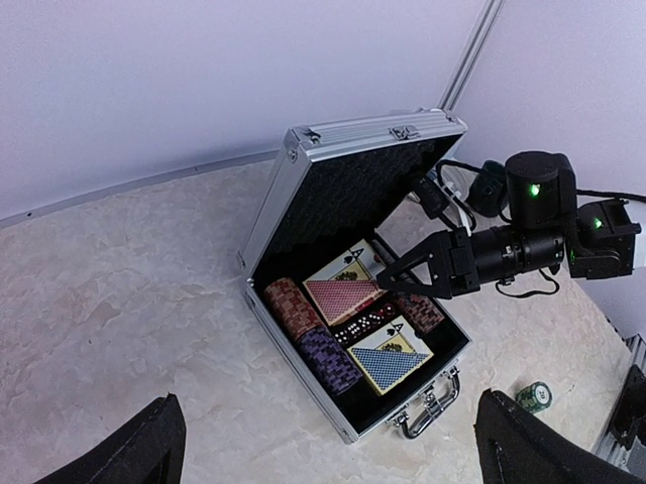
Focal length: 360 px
Input: Where along the depth axis is the spot at (191, 124), counting from the camera? (in centimetres)
Output: 50.3 cm
Input: Where along the depth axis is the spot at (328, 148), counting from the camera? (in centimetres)
Output: 24.1 cm
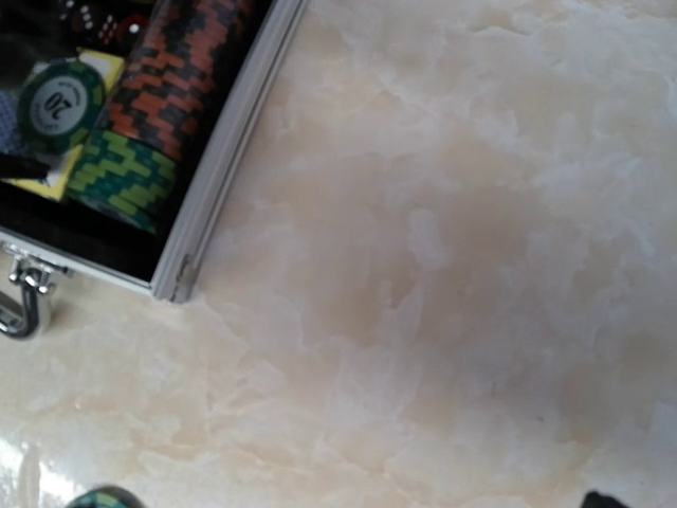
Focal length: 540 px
Input: Where along the depth axis is the spot at (439, 185), counting from the camera? (in centimetres)
Output: 21.8 cm
Input: Where along the depth axis is the spot at (633, 358), counting from the camera? (in centimetres)
Output: 20.3 cm
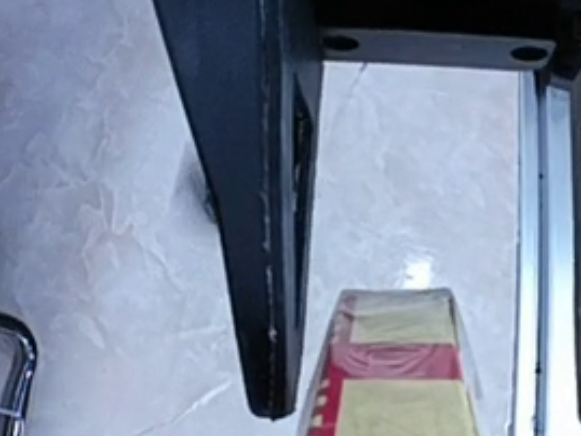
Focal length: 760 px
Input: Where along the depth axis is the spot at (422, 380), counting from the camera? (in centimetres)
Output: 9.4 cm
Input: Where along the depth axis is the spot at (407, 124), counting from the camera? (in centimetres)
Output: 41.9 cm
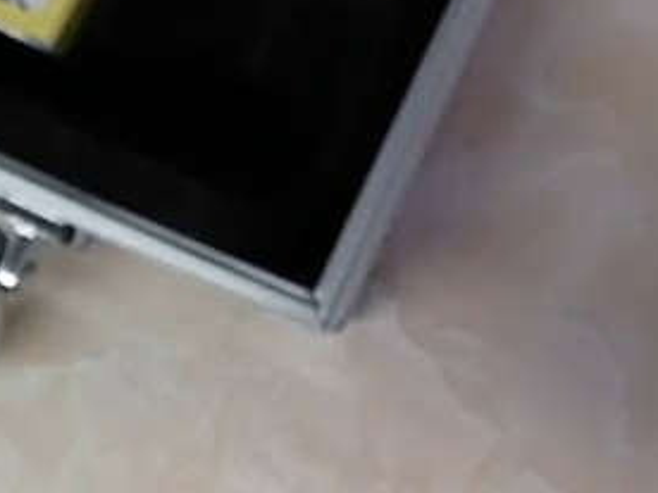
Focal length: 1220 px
Input: Where along the depth axis is the spot at (518, 339), counting from the camera? (in centimetres)
Output: 20.1 cm
Input: Where along the depth axis is the spot at (153, 348), counting from the camera? (in centimetres)
Output: 20.5 cm
